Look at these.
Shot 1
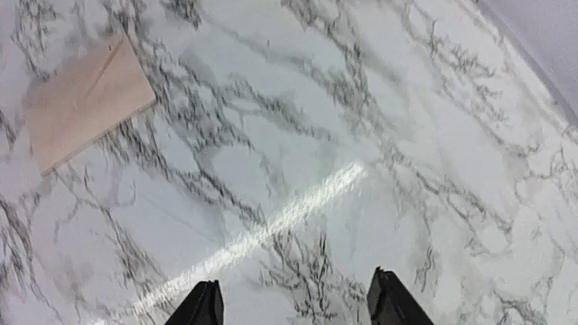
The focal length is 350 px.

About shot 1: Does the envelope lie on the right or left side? Left
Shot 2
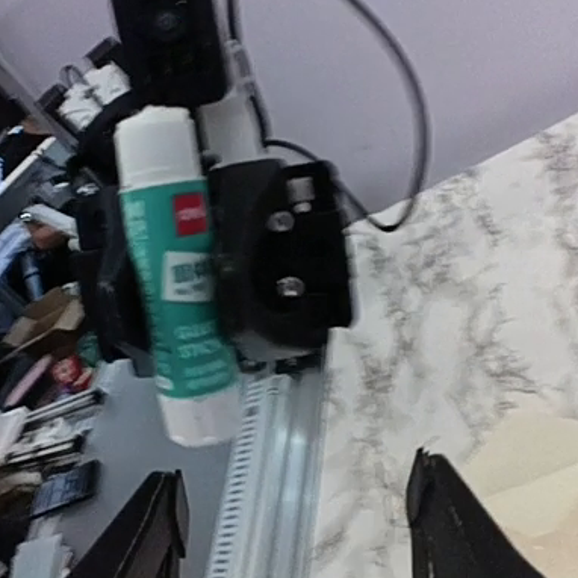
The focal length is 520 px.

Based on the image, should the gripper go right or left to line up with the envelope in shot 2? Right
